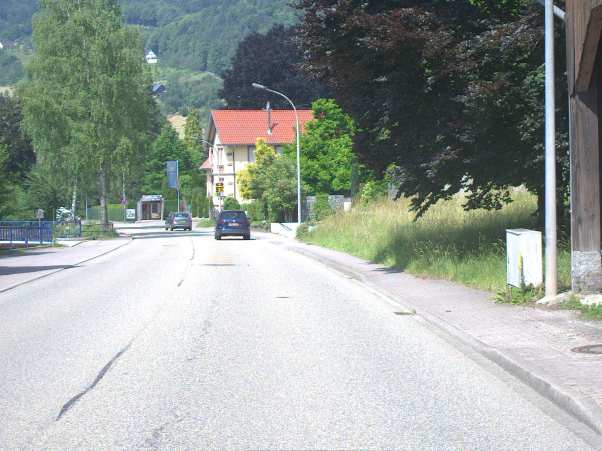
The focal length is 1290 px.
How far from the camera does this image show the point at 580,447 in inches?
325

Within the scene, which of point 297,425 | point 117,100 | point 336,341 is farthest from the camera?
point 117,100

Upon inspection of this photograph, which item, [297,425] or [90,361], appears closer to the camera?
[297,425]

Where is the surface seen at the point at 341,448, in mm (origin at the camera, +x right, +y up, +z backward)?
(254, -1405, -8184)

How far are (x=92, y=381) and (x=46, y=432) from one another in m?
2.37

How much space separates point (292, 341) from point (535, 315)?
367cm

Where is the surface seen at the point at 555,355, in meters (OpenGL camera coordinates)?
(2.40, -1.22, -12.12)

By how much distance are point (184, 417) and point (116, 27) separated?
66.8m

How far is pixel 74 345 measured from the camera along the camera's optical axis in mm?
13894

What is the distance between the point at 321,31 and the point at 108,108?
53.3 metres

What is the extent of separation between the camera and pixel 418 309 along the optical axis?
1907 cm

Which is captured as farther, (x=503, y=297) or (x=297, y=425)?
(x=503, y=297)

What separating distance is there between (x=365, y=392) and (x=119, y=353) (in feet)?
11.1

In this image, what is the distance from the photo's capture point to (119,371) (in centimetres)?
1161

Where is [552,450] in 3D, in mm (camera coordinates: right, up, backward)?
(1575, -1402, -8067)

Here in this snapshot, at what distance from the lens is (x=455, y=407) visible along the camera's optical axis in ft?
32.1

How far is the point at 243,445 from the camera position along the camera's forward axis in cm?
815

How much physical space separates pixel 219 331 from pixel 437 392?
17.4 feet

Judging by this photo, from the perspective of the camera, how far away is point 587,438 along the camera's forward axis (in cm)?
863

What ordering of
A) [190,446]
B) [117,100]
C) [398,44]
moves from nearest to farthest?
[190,446] → [398,44] → [117,100]

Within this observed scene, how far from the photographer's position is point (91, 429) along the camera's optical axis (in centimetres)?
868

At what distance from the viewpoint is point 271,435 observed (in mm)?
8508

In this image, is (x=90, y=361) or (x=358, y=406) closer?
(x=358, y=406)
